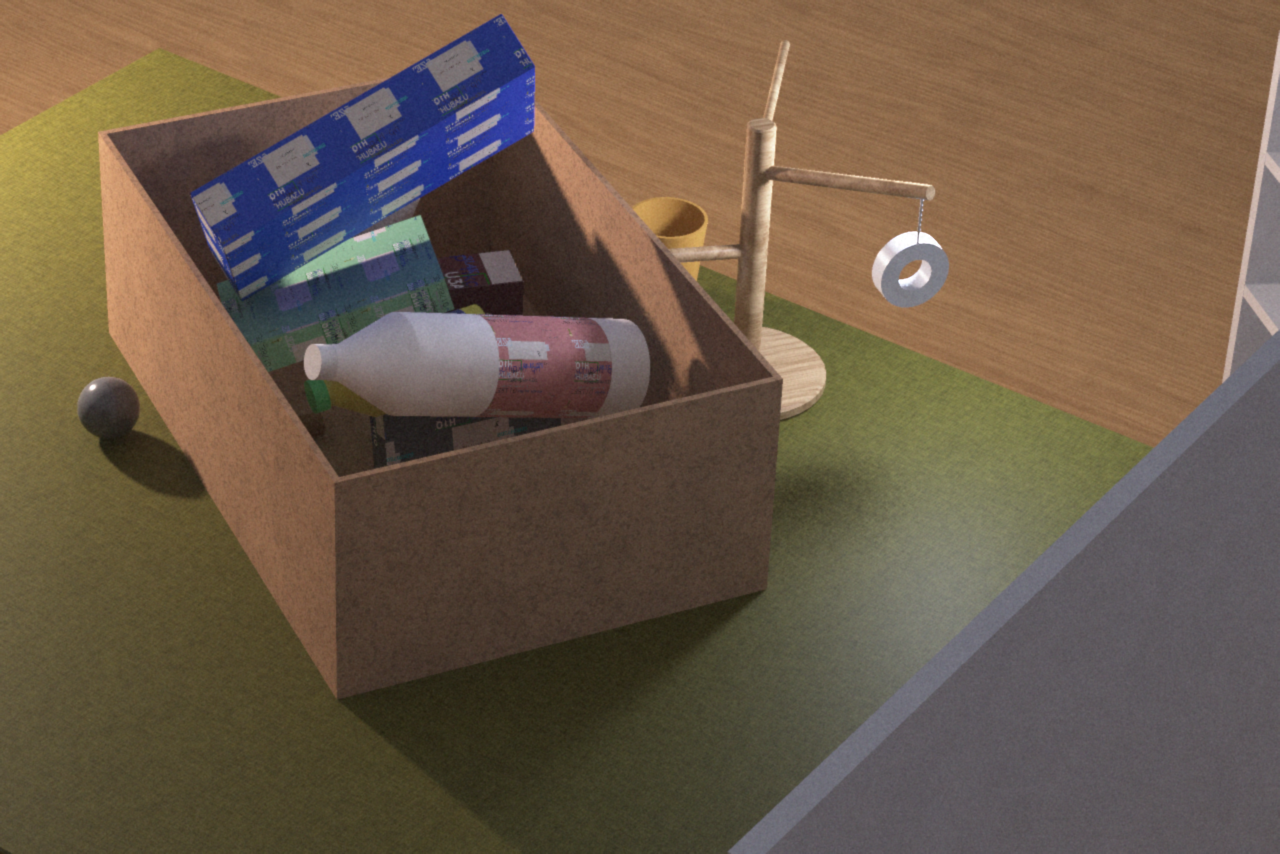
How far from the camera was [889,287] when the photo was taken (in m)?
3.093

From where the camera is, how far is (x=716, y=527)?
295.6cm

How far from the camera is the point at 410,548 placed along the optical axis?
111.00 inches

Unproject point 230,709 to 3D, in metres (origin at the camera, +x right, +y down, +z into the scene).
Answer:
(-0.337, 0.232, 2.856)

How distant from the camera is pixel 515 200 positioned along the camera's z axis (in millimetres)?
3361

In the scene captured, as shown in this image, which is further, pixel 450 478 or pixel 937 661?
pixel 450 478

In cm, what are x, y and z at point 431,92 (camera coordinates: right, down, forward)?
(-17.6, -28.3, 293.2)

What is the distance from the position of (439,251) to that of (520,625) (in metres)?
0.619

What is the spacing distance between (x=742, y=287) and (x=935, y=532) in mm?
305

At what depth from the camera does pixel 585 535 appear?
9.499 ft

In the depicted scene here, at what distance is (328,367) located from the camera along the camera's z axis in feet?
9.461

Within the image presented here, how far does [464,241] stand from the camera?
11.261ft

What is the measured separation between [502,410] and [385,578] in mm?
220

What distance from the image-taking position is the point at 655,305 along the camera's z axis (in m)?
3.098

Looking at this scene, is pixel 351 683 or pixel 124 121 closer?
pixel 351 683

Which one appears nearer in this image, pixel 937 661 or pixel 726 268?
pixel 937 661

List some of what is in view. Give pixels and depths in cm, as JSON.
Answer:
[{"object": "ball", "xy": [108, 407], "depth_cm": 313.1}]

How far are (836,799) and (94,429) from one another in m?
1.110
